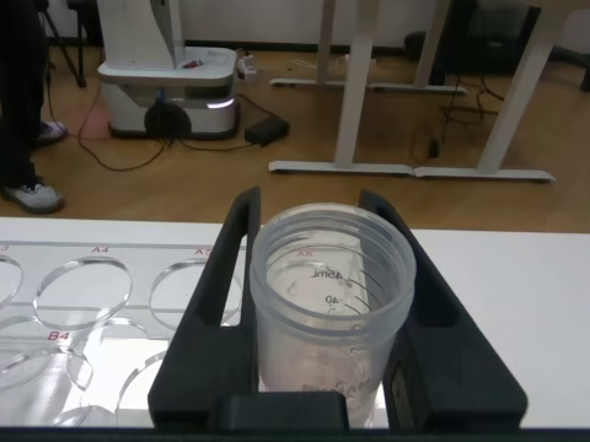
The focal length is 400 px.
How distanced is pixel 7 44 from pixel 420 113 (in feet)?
6.201

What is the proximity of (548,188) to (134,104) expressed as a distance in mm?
1768

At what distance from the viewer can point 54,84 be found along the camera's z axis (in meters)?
2.182

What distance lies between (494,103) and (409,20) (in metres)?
1.009

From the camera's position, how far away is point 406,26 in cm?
291.9

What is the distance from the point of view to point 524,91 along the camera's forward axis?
1.437 m

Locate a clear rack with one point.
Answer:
[14, 306]

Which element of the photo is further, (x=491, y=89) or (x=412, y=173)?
(x=491, y=89)

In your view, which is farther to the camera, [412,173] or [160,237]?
[412,173]

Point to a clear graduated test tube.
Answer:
[330,306]

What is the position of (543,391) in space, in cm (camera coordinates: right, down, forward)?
(11.2, 7.7, 18.3)

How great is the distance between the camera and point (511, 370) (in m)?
0.190

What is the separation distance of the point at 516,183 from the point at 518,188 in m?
0.042

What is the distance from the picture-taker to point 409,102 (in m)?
2.271

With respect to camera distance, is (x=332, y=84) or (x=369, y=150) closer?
(x=369, y=150)

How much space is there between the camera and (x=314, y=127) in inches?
77.01

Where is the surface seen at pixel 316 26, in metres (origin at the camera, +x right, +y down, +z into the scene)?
(0.154, -1.415, 2.877)

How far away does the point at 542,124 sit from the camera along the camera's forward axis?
2.145 meters

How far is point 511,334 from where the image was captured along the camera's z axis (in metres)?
0.205
